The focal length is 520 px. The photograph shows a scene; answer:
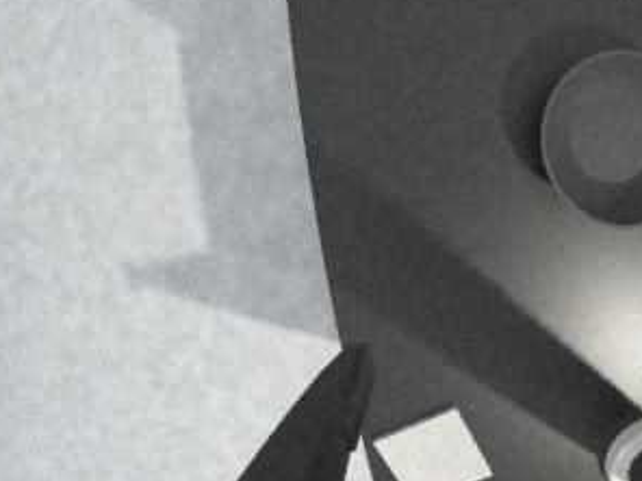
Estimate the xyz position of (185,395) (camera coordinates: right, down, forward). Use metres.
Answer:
(-0.394, 0.415, 1.383)

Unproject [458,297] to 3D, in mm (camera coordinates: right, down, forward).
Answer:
(103, 43, 377)

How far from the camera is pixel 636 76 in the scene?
0.988 ft

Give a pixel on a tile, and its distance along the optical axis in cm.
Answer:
[432, 456], 40.2 cm

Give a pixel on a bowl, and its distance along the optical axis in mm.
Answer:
(623,139), 324 mm

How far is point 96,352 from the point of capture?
1415 mm

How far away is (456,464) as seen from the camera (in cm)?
40.0

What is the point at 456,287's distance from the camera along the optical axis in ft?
1.231

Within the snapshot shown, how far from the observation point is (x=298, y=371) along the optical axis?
1.298 m

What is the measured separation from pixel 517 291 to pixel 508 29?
0.641 feet

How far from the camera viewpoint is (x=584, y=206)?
1.041 feet

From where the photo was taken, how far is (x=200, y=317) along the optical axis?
1.319m

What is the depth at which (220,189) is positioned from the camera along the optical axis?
123.8cm
